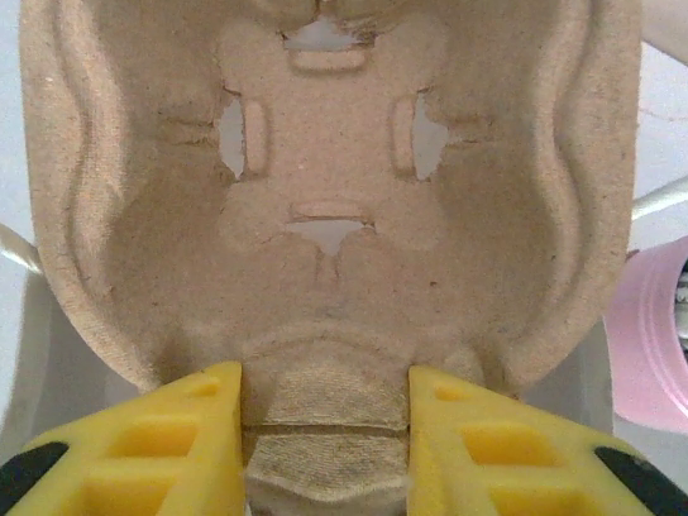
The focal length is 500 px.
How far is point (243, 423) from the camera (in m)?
0.080
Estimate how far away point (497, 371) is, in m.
0.088
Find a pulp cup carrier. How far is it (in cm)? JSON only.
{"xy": [324, 162], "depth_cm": 12.4}
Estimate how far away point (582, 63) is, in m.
0.082
